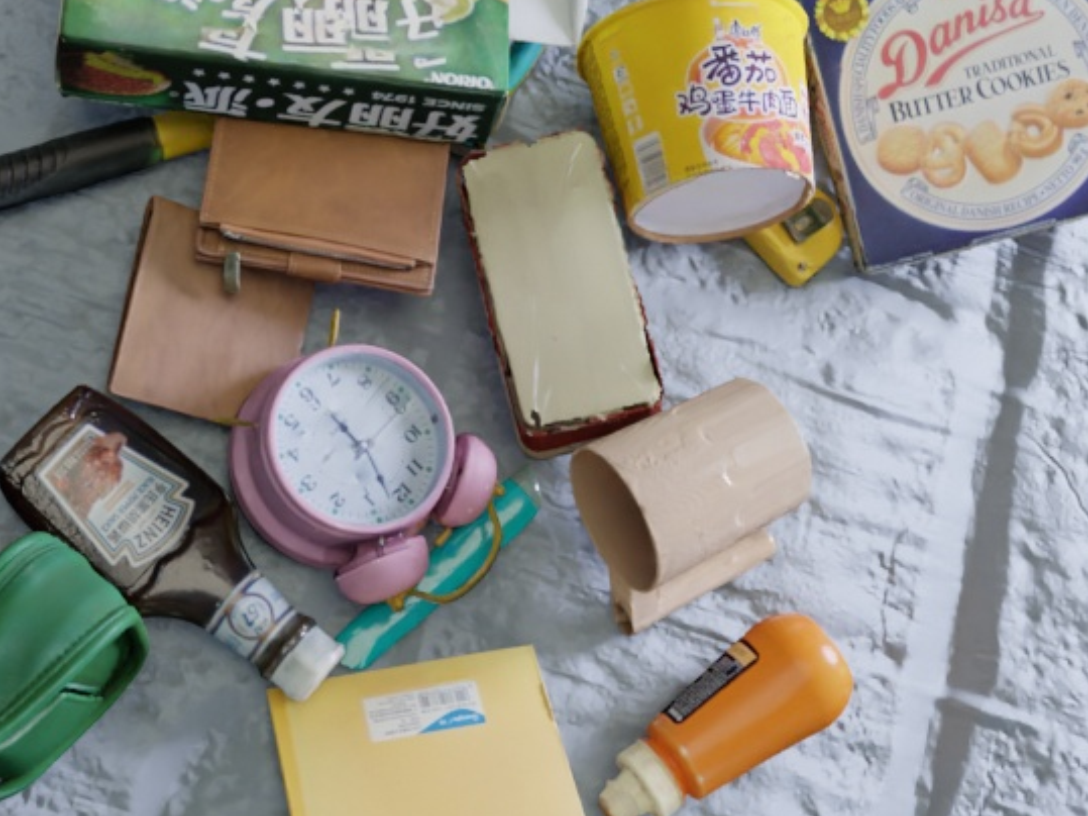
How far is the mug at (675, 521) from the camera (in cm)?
99.8
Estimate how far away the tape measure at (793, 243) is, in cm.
112.0
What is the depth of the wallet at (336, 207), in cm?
101.0
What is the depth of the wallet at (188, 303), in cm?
100.2
